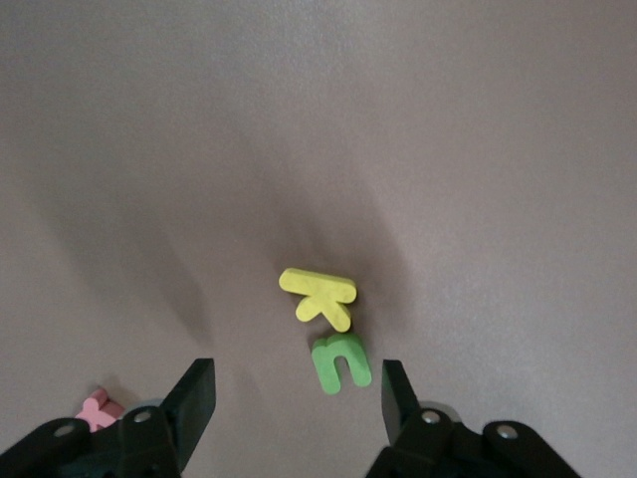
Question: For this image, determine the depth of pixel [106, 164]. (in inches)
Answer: 6.7 inches

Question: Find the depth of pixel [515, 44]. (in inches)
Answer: 5.9 inches

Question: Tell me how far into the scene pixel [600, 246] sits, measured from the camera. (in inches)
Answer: 6.3 inches

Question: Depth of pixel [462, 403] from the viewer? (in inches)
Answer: 7.0 inches

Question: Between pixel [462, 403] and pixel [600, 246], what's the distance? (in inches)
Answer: 3.6 inches

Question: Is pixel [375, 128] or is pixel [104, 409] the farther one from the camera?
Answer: pixel [104, 409]

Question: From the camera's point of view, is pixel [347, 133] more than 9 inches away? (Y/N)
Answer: N

